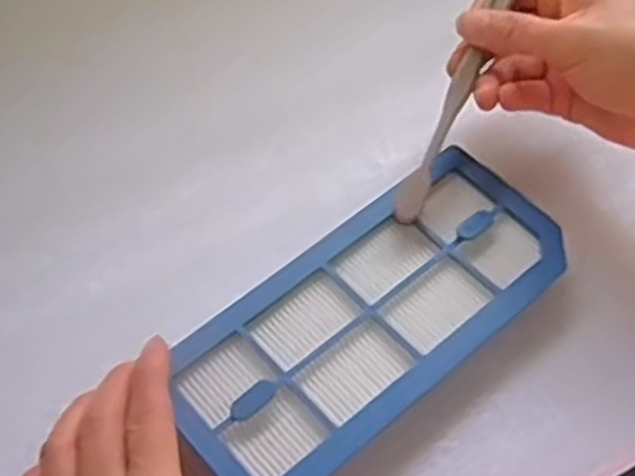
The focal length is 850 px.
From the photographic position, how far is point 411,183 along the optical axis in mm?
422

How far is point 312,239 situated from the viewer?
436mm

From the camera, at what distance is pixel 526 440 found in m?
0.389

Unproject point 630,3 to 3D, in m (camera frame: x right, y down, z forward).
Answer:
(0.145, -0.109, 0.415)

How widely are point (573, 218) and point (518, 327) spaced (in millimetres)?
75

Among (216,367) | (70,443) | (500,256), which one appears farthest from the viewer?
(500,256)

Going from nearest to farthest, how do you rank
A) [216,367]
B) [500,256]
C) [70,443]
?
[70,443]
[216,367]
[500,256]

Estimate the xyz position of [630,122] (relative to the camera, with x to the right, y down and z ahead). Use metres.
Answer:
(0.146, -0.054, 0.419)

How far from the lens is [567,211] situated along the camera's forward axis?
1.486 ft

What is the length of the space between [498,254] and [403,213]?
0.050 meters

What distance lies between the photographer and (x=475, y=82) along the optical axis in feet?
1.444

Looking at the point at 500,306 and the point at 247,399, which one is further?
the point at 500,306

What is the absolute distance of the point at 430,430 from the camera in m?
0.389

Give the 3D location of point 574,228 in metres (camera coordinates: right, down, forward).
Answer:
(0.130, -0.005, 0.450)

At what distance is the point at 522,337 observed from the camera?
1.341 feet

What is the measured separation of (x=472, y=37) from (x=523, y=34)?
2.9 cm

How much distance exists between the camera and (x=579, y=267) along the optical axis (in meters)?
0.440

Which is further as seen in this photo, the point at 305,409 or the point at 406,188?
the point at 406,188

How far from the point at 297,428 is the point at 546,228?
162 mm

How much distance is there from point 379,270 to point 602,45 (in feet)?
0.468

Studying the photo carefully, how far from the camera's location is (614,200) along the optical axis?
1.512 feet

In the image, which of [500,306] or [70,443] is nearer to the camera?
[70,443]

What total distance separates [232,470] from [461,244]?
0.158 m
